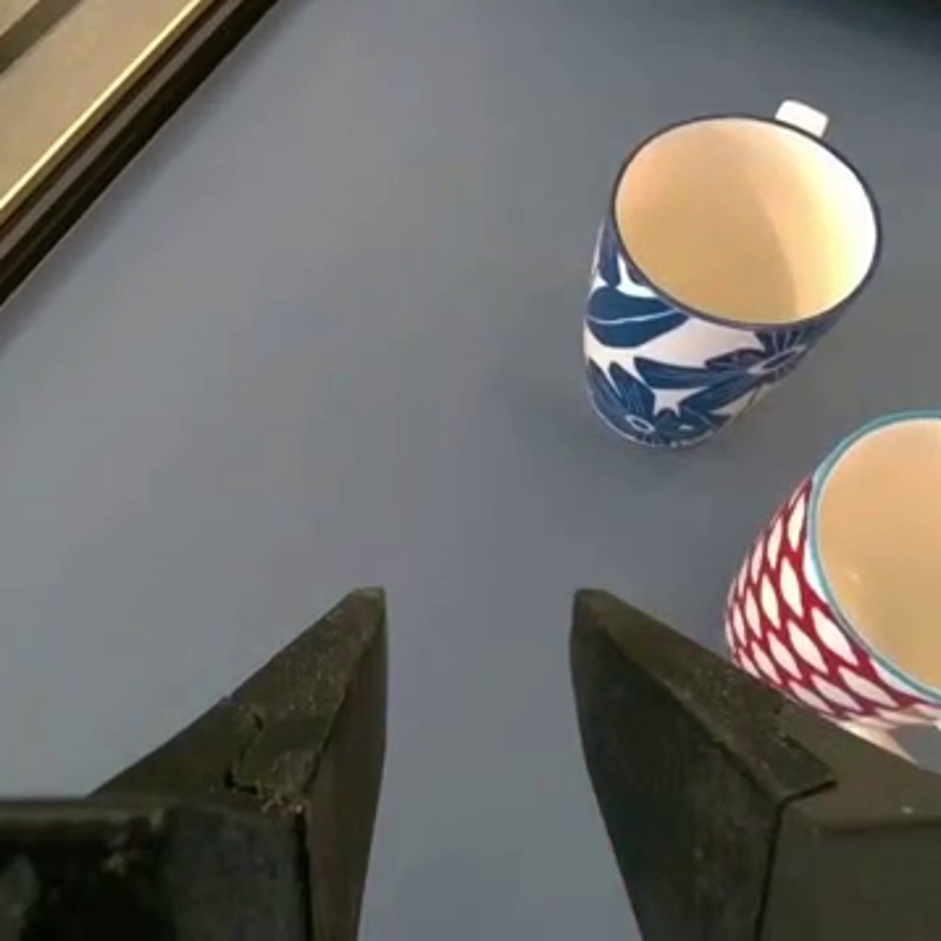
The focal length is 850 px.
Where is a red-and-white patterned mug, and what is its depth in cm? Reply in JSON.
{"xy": [931, 590], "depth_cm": 28.1}
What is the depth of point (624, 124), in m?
0.411
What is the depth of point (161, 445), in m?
0.355
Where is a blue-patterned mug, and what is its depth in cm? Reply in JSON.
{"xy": [739, 240], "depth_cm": 29.7}
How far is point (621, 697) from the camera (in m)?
0.087
